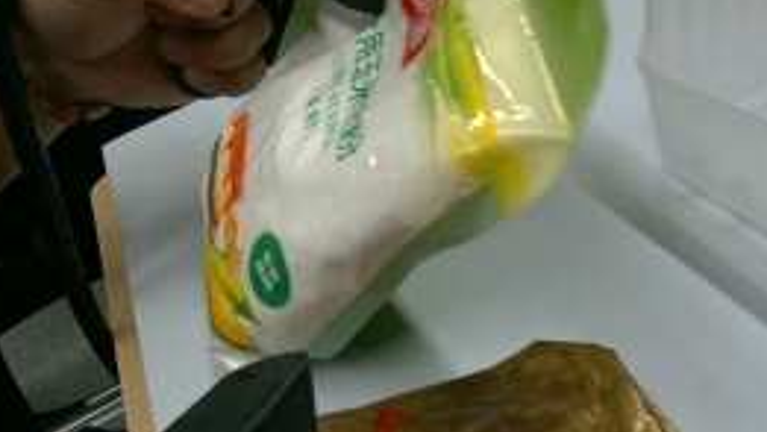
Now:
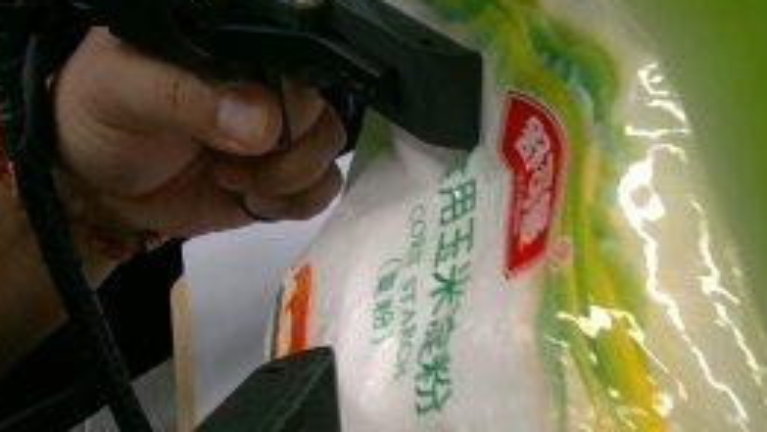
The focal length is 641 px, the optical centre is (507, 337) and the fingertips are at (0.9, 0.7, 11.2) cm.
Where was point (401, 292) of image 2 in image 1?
[326, 103]
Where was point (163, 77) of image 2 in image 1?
out of view
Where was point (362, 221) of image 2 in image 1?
[294, 72]
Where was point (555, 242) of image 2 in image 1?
[432, 34]
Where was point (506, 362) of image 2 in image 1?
[400, 108]
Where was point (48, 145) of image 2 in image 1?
[10, 0]
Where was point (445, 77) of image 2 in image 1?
out of view
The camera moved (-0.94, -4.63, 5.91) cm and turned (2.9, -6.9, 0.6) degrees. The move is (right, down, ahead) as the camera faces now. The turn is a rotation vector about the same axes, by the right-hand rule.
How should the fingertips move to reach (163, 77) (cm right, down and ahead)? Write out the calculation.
Match in image 1: out of view, so can't triangulate
Depth ≈ 17.3 cm
Right of the camera = (x - centre x) · depth / focal length = (163 - 507) · 17.3 / 641 = -9.3 cm
Down from the camera = (y - centre y) · depth / focal length = (77 - 337) · 17.3 / 641 = -7.0 cm
Offset = (right, down, depth) - fingertips = (-9.3, -7.0, 17.3) - (0.9, 0.7, 11.2) = (-10.2, -7.7, 6.1) cm
Between the fingers? no
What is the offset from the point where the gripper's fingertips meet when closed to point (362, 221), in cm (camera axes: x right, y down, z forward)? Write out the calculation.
Match in image 1: (294, 72)
Lens distortion: small
With the camera's turn undone = (294, 72) rotated by (-2.9, 6.9, -0.6) degrees = (378, 119)
Disparity in y = 119 - 221 = -102 px
Pixels from centre = 119 - 337 = -218 px
Depth = (focal length · move down - pixels from centre · move ahead) / disparity = (641 · (-4.63) - (-218) · 5.91) / (-102) = (-2967.83 - (-1288.38)) / (-102) = -1679.45 / (-102) = 16.5 cm
Right of the camera = (x - centre x) · depth / focal length = (362 - 507) · 16.5 / 641 = -3.7 cm
Down from the camera = (y - centre y) · depth / focal length = (221 - 337) · 16.5 / 641 = -3.0 cm
Offset = (right, down, depth) - fingertips = (-3.7, -3.0, 16.5) - (0.9, 0.7, 11.2) = (-4.6, -3.7, 5.3) cm
Between the fingers? no
